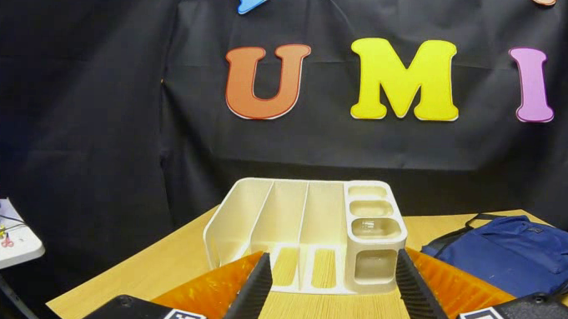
In this photo, of the spot at (x=202, y=178) and the schoolbag seen at (x=518, y=253), the more distant one is the spot at (x=202, y=178).
The spot at (x=367, y=276) lies at roughly 41 centimeters from the camera.
Of the spot at (x=373, y=163) and the bookshelf seen at (x=309, y=232), the camera is closer to the bookshelf seen at (x=309, y=232).
Weighing the spot at (x=304, y=299) against the spot at (x=340, y=17) for camera distance, the nearer is the spot at (x=304, y=299).
Of the spot at (x=424, y=266) and the spot at (x=273, y=82), the one farther from the camera is the spot at (x=273, y=82).
